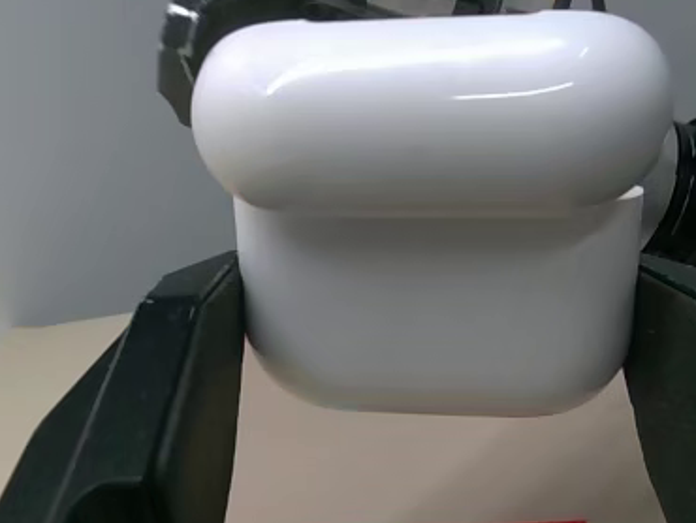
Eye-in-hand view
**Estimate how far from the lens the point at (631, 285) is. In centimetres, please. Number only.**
8.9

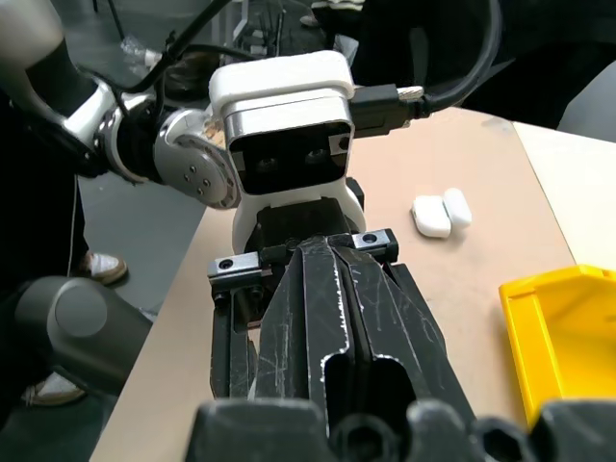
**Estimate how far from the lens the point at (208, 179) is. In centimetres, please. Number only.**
24.8

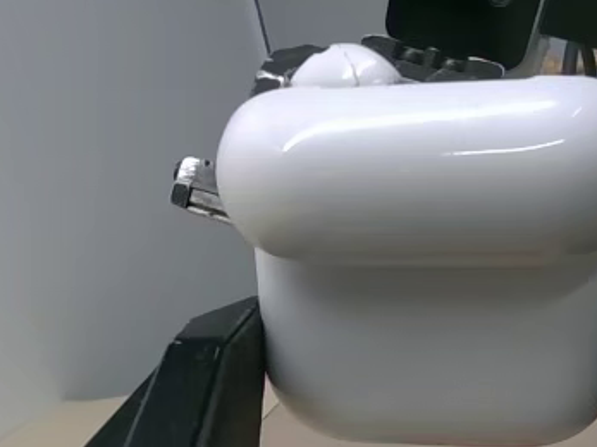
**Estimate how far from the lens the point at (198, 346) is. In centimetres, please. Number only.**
8.2

